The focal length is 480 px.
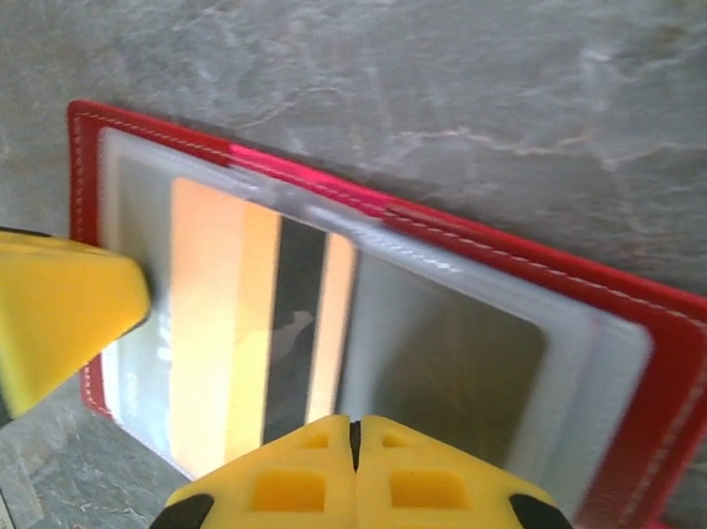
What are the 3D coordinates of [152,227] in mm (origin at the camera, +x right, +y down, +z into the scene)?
(-52, -10, 125)

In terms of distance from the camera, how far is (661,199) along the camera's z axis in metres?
0.069

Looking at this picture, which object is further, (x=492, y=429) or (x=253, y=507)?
(x=492, y=429)

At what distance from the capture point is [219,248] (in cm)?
11.4

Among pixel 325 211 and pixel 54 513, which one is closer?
pixel 325 211

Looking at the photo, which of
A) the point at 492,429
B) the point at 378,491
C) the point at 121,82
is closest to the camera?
the point at 378,491

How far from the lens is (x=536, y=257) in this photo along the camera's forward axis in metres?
0.079

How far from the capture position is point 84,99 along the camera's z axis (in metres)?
0.138

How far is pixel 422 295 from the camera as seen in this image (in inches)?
3.50

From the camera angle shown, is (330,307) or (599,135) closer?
(599,135)

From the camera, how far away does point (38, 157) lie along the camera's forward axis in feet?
0.526

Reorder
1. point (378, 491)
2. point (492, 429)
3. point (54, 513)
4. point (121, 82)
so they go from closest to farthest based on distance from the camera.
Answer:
point (378, 491)
point (492, 429)
point (121, 82)
point (54, 513)

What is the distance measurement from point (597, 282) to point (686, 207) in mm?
16

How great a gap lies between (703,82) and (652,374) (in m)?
0.042

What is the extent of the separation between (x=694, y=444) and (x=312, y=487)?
0.194 feet

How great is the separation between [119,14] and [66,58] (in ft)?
0.096

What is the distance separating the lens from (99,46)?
0.128 metres

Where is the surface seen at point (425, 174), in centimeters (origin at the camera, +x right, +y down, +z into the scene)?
(1.3, -1.6, 8.8)

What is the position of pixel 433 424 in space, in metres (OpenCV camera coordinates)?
(0.016, 0.032, 0.095)

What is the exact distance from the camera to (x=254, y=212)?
0.105 metres

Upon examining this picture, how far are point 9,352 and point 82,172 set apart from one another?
0.058 m

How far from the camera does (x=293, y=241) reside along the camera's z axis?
101 mm

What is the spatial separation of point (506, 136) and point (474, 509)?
0.056 meters
